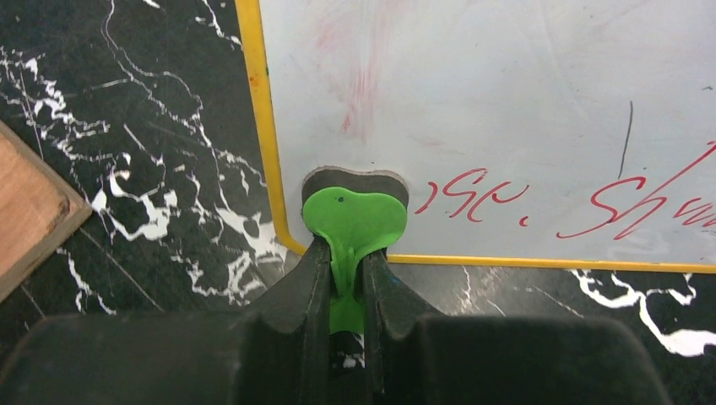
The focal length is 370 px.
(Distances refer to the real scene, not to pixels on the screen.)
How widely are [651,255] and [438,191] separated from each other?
107 mm

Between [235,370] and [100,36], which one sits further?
[100,36]

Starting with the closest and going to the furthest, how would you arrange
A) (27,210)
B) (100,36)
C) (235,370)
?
(235,370) → (27,210) → (100,36)

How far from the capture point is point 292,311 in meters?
0.078

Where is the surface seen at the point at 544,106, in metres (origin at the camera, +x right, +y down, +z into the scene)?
(0.057, -0.029, 0.107)

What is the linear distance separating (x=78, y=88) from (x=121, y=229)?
77 millimetres

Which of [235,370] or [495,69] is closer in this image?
[235,370]

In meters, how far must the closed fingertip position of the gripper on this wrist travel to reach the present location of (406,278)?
0.039

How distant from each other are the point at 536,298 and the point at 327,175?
0.120m

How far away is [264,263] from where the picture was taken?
0.557 ft

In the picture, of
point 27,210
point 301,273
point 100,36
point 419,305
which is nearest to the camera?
point 419,305

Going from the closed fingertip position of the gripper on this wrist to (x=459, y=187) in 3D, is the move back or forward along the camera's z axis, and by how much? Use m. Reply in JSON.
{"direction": "back", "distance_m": 0.019}

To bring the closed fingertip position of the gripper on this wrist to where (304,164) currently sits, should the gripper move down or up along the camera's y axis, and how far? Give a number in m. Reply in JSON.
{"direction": "up", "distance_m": 0.032}

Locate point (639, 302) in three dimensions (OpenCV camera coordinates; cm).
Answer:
(13.7, 4.6, 17.1)

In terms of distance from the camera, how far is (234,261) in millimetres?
169

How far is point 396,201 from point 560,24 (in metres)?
0.064

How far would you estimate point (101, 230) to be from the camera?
0.170m

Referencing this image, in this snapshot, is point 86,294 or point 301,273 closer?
point 301,273

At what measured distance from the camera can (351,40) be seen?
3.81 inches

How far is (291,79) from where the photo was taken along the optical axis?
0.105m

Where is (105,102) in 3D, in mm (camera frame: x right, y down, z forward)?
(-124, -52, 181)

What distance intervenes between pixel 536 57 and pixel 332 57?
5.5 cm

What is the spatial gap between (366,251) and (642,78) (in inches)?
3.72

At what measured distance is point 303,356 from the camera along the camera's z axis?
6.0 cm

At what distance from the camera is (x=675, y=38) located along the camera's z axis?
0.303ft

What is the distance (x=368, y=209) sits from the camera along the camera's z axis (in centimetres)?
11.9

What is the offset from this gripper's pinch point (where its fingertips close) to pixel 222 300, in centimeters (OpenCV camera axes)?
(-5.6, 2.6, 1.7)
